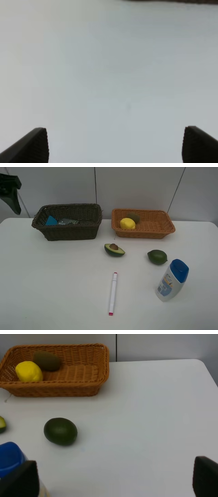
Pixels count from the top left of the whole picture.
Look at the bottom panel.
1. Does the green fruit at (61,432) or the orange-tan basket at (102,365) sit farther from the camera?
The orange-tan basket
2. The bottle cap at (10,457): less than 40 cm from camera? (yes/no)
Yes
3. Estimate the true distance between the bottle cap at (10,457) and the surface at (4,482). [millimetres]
Around 174 mm
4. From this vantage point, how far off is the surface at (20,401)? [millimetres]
Around 558 mm
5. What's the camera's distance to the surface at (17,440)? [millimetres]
Around 472 mm
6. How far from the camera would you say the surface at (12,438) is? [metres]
Around 0.476 m
